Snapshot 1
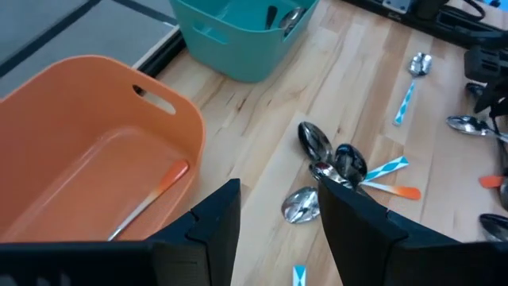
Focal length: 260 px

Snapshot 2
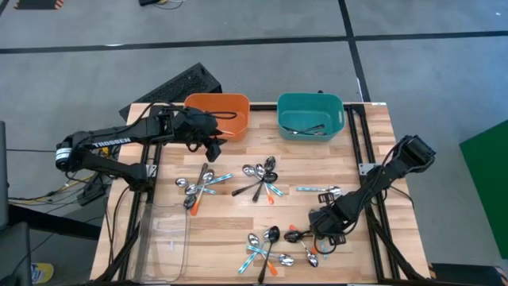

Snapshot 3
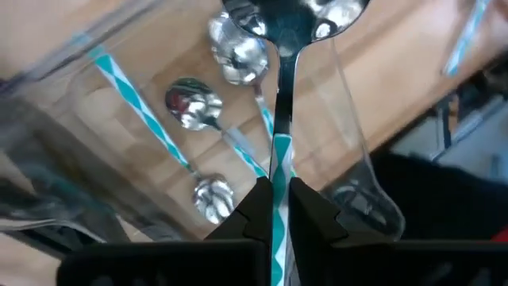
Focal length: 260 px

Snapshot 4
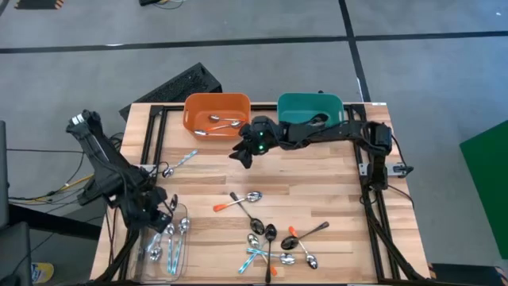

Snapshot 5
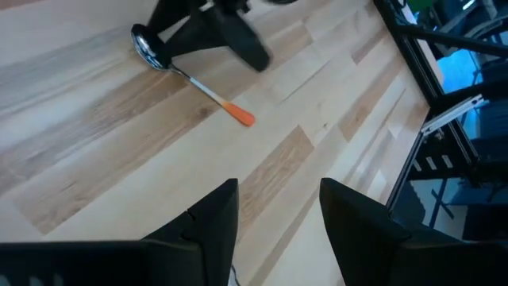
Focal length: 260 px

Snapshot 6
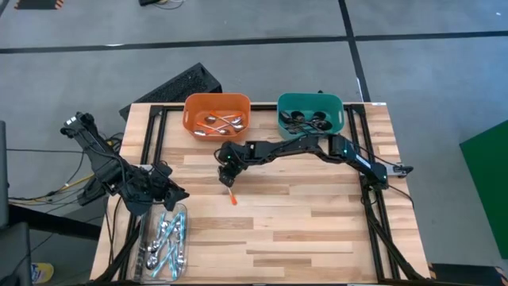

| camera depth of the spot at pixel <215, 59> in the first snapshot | 39.6 cm |
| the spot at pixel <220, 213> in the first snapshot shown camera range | 7.3 cm |
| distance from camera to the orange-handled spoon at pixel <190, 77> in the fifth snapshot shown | 30.6 cm |
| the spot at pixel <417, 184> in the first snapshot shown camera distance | 37.0 cm |
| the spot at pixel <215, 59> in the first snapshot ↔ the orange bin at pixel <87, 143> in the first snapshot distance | 21.3 cm |
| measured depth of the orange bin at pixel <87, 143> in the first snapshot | 33.2 cm |
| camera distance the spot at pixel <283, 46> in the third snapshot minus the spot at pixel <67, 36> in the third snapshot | -5.6 cm |
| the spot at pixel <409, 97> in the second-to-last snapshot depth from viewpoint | 62.4 cm |
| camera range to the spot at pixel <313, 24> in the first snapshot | 50.8 cm |
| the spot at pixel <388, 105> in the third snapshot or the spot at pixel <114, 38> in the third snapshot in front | The spot at pixel <114, 38> in the third snapshot |
